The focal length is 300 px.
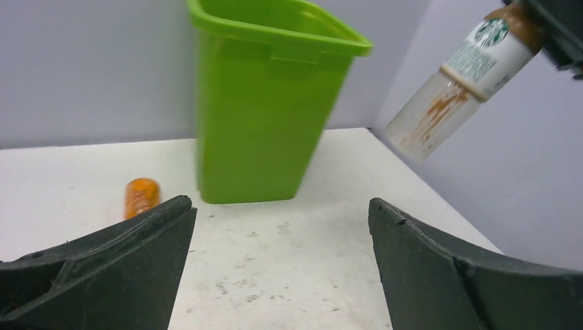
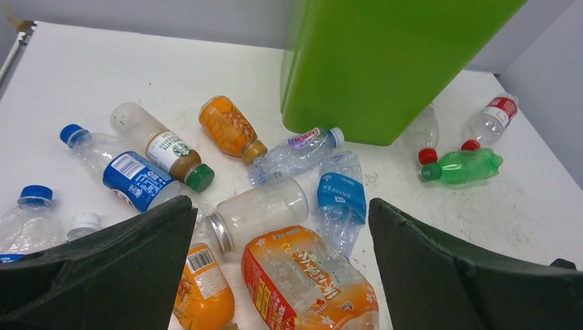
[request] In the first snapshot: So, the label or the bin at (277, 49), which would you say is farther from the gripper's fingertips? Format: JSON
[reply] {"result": "bin"}
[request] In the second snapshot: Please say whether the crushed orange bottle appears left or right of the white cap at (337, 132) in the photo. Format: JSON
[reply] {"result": "left"}
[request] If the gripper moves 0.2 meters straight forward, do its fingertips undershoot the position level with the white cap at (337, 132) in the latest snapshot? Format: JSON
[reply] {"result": true}
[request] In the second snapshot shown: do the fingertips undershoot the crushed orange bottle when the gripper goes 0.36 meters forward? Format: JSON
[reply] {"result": false}
